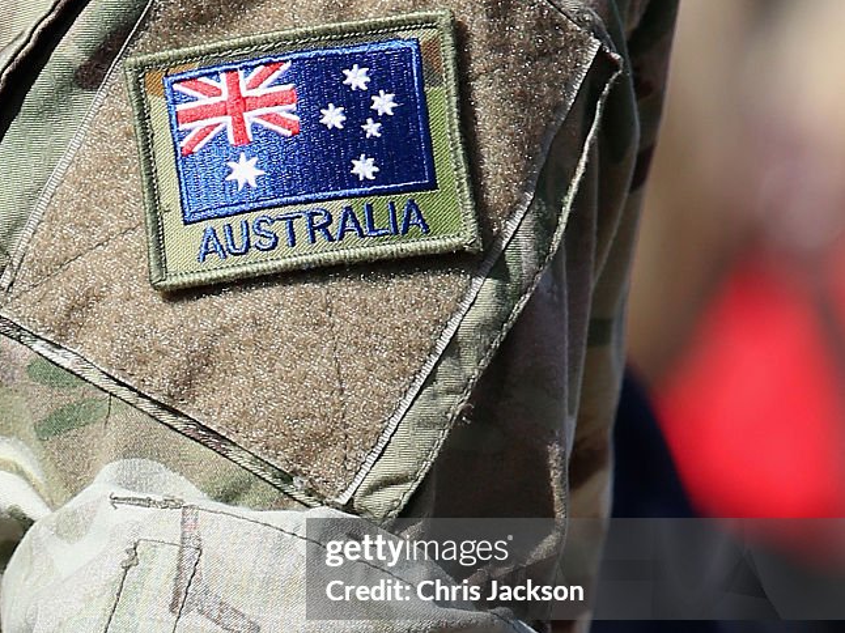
distance camera to point (200, 178)	51 cm
the embroidered flag badge distance from lens	51 cm
viewer distance to the shoulder pocket	51 cm
viewer distance to point (540, 400)	53 cm
